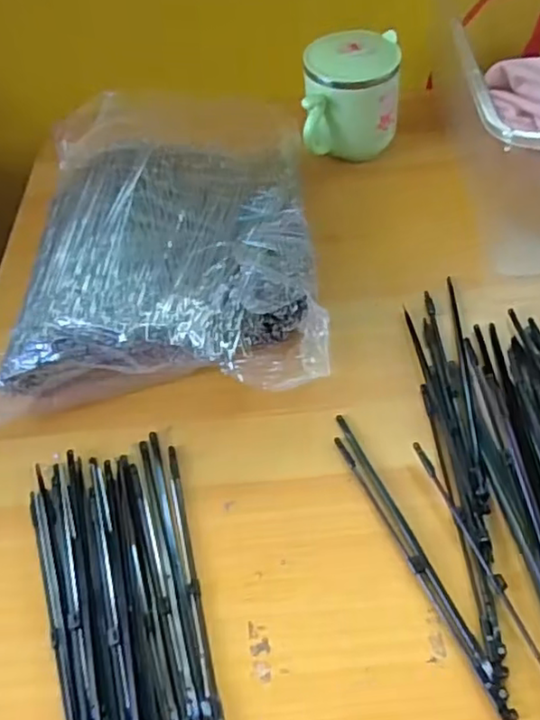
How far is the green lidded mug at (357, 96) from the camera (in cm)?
54.0
